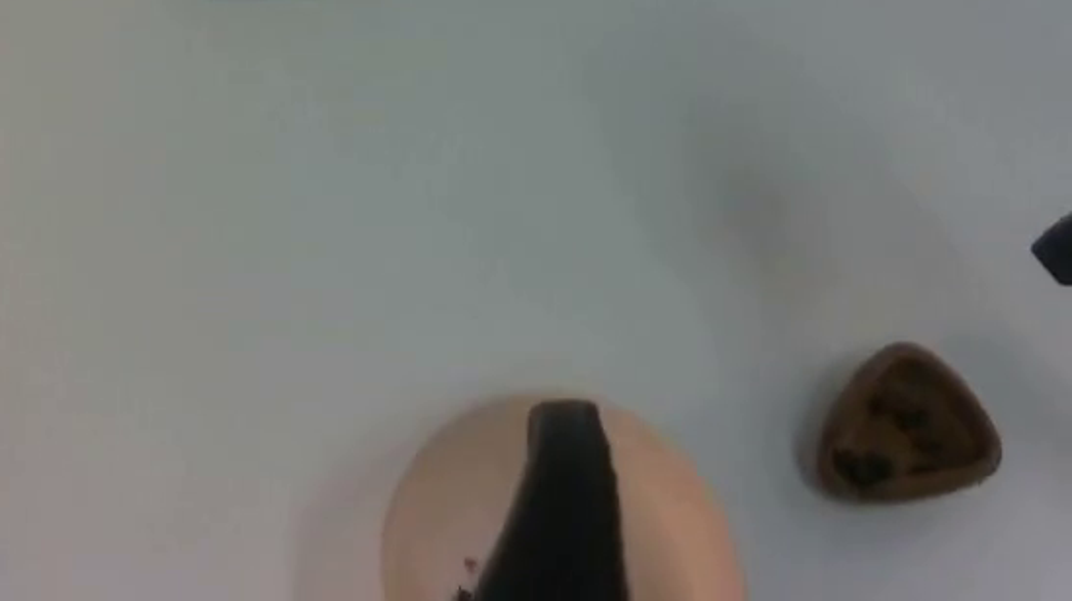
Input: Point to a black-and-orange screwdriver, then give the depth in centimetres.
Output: no black-and-orange screwdriver in view
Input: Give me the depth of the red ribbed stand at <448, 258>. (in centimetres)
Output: not in view
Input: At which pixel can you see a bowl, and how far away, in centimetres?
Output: <692, 531>, 49.5 centimetres
